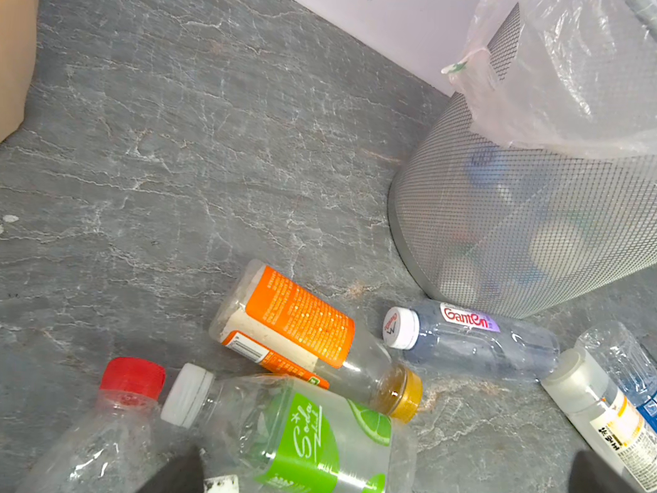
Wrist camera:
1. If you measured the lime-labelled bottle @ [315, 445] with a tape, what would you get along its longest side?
16.2 cm, roughly.
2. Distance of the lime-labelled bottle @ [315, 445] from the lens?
Around 25.4 cm.
